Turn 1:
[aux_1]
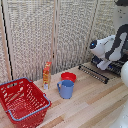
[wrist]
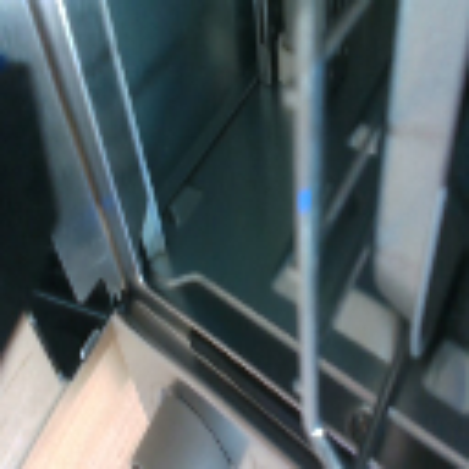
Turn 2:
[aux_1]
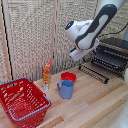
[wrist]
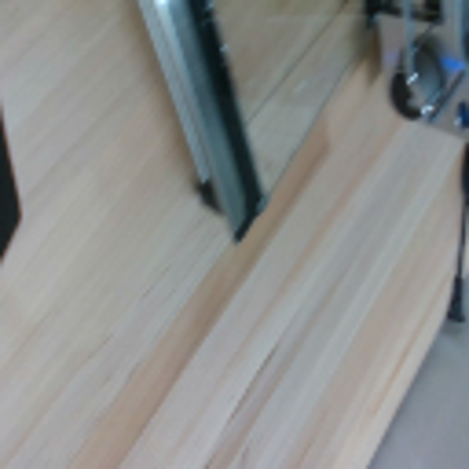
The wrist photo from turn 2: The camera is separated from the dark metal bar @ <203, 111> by 23.6 cm.
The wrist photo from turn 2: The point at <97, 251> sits 25.6 cm from the camera.
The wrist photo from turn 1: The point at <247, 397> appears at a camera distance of 13.0 cm.
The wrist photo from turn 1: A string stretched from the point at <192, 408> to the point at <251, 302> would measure 3.5 cm.
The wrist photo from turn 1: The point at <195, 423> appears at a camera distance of 14.7 cm.
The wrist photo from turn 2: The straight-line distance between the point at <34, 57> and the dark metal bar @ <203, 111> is 8.1 cm.
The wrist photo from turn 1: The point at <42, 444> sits 17.9 cm from the camera.
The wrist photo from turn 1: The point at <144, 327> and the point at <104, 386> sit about 6.7 cm from each other.
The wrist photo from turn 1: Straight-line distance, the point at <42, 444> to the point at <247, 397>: 9.7 cm.
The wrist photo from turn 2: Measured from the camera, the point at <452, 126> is 35.3 cm away.
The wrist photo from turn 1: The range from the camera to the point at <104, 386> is 20.2 cm.
